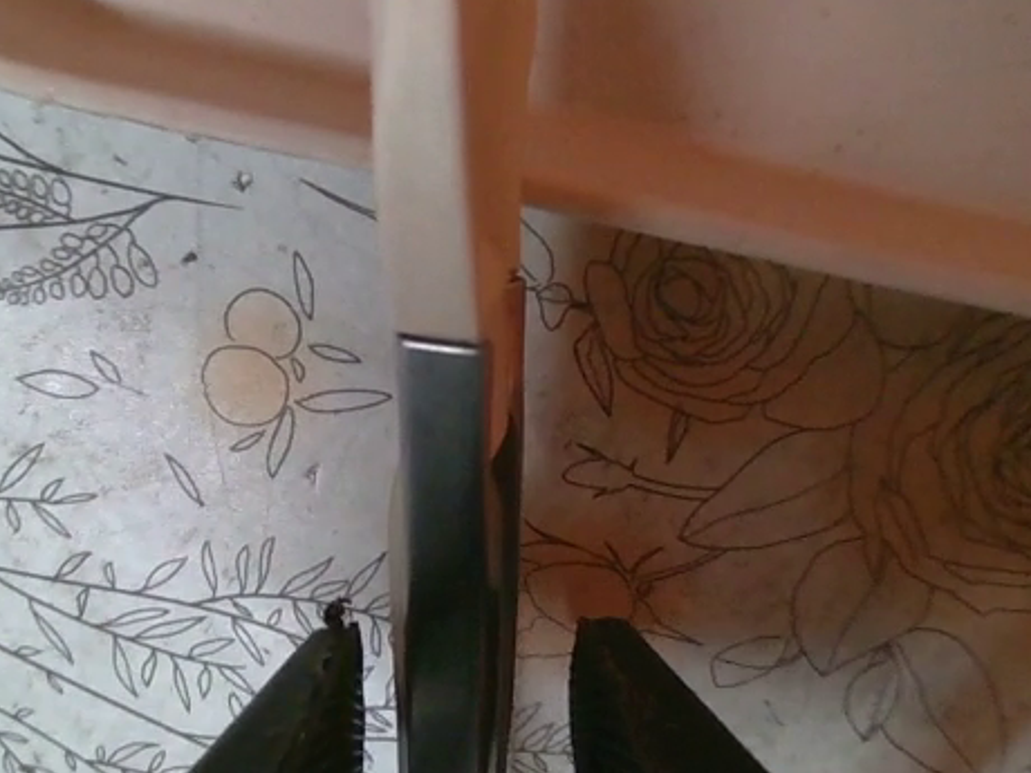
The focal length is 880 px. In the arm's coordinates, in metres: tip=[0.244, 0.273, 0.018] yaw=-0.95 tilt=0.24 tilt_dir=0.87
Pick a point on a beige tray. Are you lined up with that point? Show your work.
Beige tray: at (864, 52)
Going straight down, the gripper lands at: (469, 665)
Gap right in the image ≈ 0.038 m
Gap up in the image ≈ 0.064 m
Image right, in the arm's axes = (cos(yaw), sin(yaw)) = (cos(-0.95), sin(-0.95)) = (0.582, -0.813)
Image up, in the arm's axes = (-sin(yaw), cos(yaw)) = (0.813, 0.582)
Move = gap right × image right + gap up × image up = 0.038 × (0.582, -0.813) + 0.064 × (0.813, 0.582) = (0.074, 0.006) m
Target = tip + move = (0.244, 0.273) + (0.074, 0.006) = (0.318, 0.279) m
Distance to move = √(0.074² + 0.006²) = 0.074 m
Lined up (within 0.02 m)? 0.074 ≥ 0.02, so no
